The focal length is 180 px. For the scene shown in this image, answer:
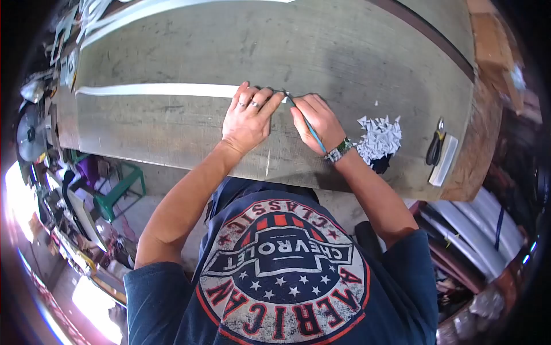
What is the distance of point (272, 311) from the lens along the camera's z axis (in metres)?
0.132

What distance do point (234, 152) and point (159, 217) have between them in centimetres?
18.7

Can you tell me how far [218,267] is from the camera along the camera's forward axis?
0.199 m

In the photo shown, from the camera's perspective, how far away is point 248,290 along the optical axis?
156 millimetres

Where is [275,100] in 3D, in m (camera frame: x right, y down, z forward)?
(-0.007, -0.136, 0.326)

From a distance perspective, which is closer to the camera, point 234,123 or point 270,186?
point 234,123

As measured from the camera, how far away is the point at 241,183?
50.1 centimetres

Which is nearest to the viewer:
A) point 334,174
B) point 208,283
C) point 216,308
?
point 216,308

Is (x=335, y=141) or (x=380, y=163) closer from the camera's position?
(x=335, y=141)

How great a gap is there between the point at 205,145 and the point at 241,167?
0.101m

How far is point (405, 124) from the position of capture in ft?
1.213

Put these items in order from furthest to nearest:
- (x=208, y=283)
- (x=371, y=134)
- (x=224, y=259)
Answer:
(x=371, y=134) → (x=224, y=259) → (x=208, y=283)

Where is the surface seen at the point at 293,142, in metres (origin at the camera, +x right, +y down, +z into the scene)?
(0.033, -0.063, 0.397)

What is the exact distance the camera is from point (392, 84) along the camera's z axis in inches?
12.75

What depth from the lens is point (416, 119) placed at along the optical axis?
35.9 centimetres

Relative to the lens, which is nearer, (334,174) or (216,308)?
(216,308)

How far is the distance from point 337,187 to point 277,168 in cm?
16.7

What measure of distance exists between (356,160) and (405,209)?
0.138 m

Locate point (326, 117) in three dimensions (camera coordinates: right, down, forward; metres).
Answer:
(0.086, -0.095, 0.298)

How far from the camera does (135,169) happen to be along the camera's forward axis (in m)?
1.273

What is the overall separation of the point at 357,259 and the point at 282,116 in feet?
1.025

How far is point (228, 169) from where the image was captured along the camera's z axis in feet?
1.094

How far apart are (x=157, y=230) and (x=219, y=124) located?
10.16 inches
